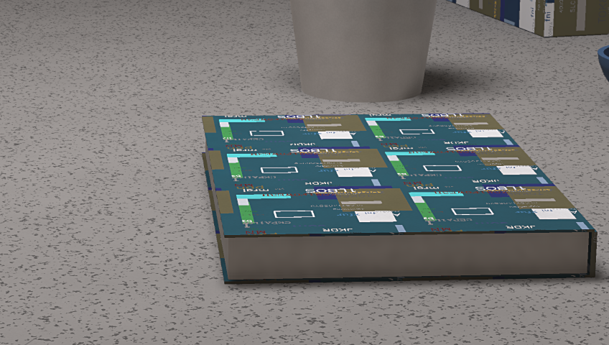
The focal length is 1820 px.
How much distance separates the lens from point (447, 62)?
40.83 inches

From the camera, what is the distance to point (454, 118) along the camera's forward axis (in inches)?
31.91

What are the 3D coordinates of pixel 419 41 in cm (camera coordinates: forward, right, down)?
(92.8, 5.8, -6.7)

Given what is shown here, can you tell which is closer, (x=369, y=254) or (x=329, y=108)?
(x=369, y=254)

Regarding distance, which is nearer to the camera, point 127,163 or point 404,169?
point 404,169

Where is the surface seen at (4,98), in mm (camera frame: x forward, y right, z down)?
(928, -153, -38)

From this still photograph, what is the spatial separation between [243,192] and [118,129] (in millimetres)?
194

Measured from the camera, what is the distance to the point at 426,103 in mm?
925

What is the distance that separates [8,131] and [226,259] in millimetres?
244

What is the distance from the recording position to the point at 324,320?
0.59 metres

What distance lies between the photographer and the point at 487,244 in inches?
25.09

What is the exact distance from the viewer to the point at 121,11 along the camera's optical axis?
3.939 feet

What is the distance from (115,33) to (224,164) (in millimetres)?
413

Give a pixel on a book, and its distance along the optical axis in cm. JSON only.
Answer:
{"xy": [386, 201], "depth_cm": 67.0}

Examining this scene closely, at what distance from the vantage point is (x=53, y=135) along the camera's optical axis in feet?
2.78

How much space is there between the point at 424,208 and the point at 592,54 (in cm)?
43.2

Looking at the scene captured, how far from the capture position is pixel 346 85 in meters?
0.93

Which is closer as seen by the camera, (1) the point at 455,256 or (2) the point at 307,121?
(1) the point at 455,256
